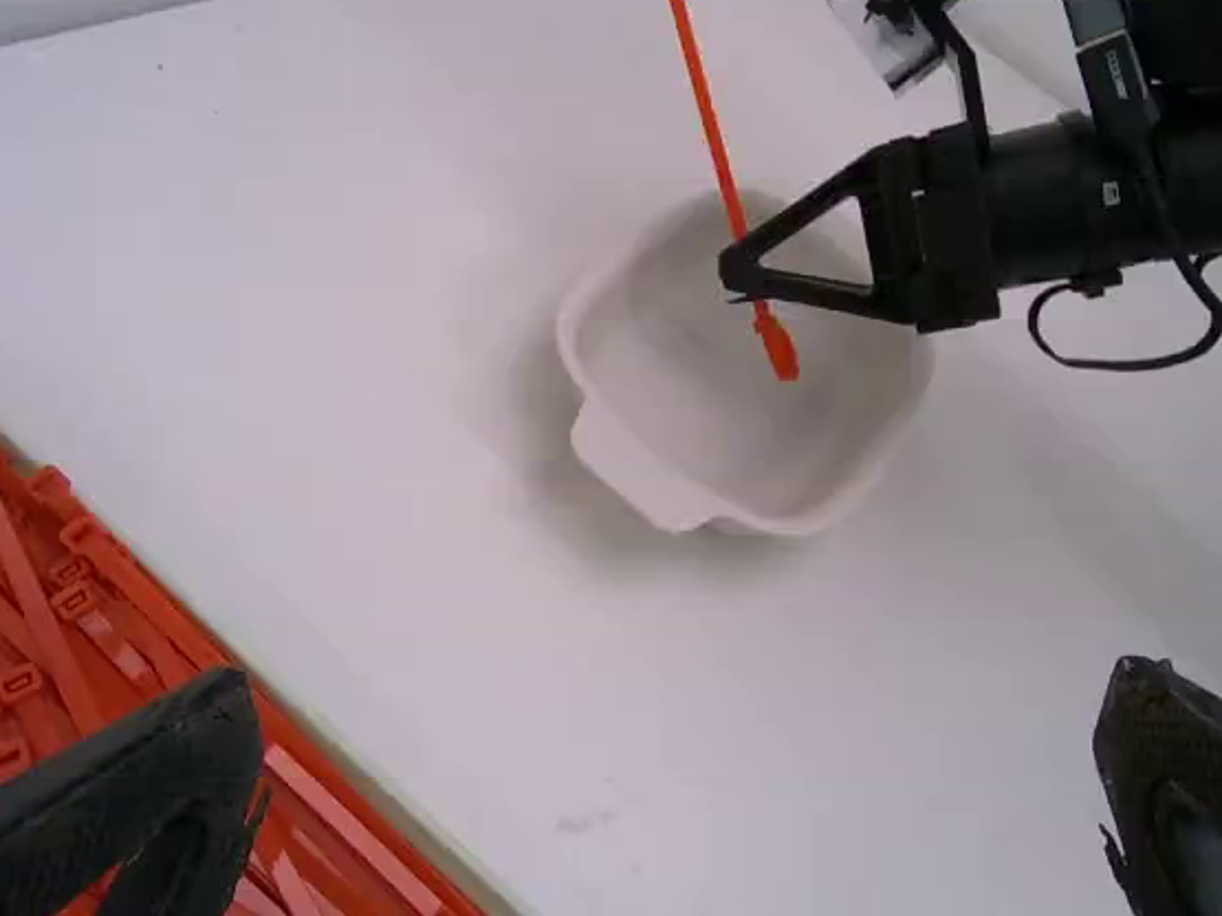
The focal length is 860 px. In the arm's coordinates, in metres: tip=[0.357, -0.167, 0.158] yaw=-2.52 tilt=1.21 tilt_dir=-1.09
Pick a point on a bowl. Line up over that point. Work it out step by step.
Bowl: at (683, 478)
Spot straight below the gripper: below the picture
Gap right in the picture ≈ 0.057 m
Gap up in the picture ≈ 0.148 m
Picture right, in the arm's axes = (cos(yaw), sin(yaw)) = (cos(-2.52), sin(-2.52)) = (-0.813, -0.582)
Picture up, in the arm's axes = (-sin(yaw), cos(yaw)) = (0.582, -0.813)
Move = gap right × picture right + gap up × picture up = 0.057 × (-0.813, -0.582) + 0.148 × (0.582, -0.813) = (0.040, -0.153) m
Goal = tip + move = (0.357, -0.167) + (0.040, -0.153) = (0.397, -0.320) m
Length of the move = √(0.040² + (-0.153)²) = 0.158 m
Lined up before moving (within 0.02 m)? 0.158 ≥ 0.02, so no
